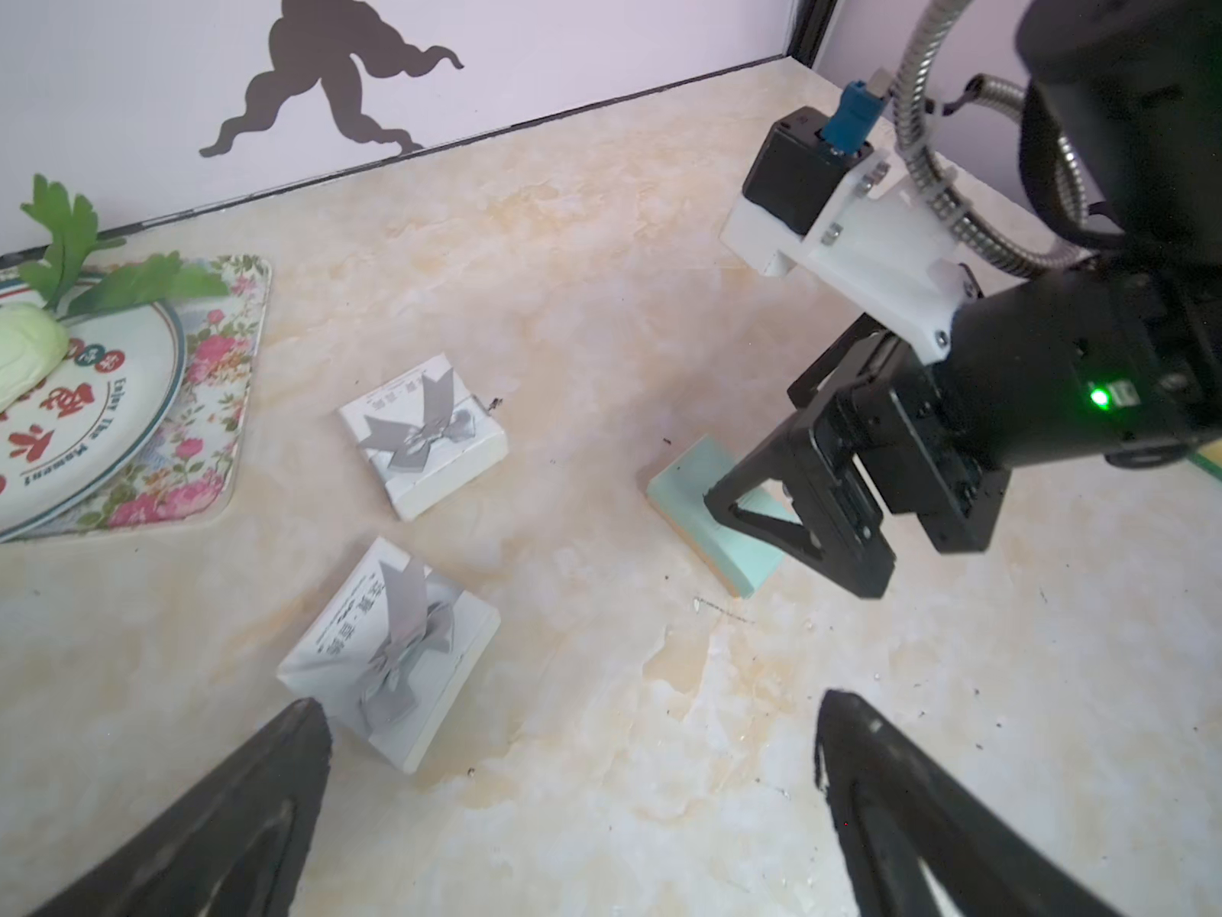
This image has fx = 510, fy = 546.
### Measuring x from the photo's centre, increasing to the left, is the grey bow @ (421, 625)'s horizontal error positive or negative?
[a] positive
[b] negative
[a] positive

### If this image were split down the middle into two tiles, which tile would lack the white box @ (427, 434), right or left?
[a] left
[b] right
[b] right

### Which way should the grey bow slide to get farther from the centre of the photo, left or right?
[a] right
[b] left
[b] left

